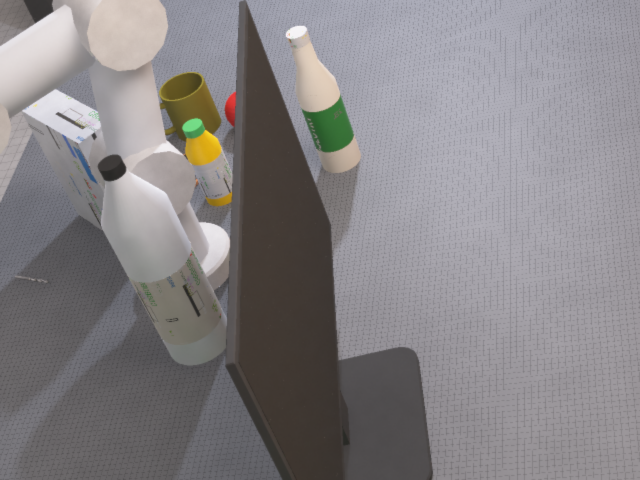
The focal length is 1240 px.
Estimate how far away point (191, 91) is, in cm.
201.8
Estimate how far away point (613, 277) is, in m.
1.514
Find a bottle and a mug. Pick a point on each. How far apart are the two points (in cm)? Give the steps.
Bottle: pixel (208, 163), depth ≈ 179.7 cm
Mug: pixel (188, 103), depth ≈ 194.8 cm
Difference across the image ≈ 11.3 cm
Depth difference = 194.8 - 179.7 = 15.1 cm
Total distance = √(difference across the image² + depth difference²) = √(11.3² + 15.1²) = 18.9 cm
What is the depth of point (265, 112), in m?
1.344
